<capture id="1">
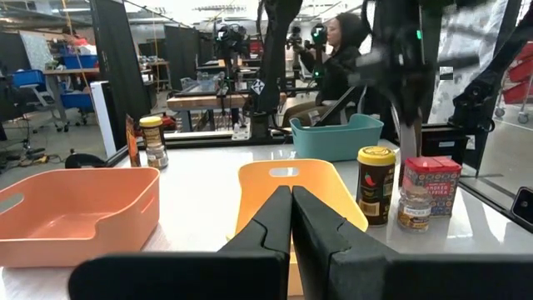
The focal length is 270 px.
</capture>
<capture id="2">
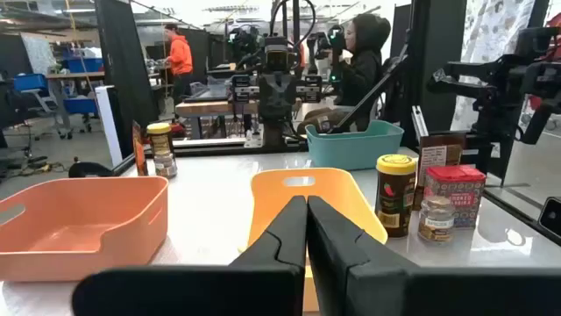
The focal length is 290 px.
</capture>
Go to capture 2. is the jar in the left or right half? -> Right.
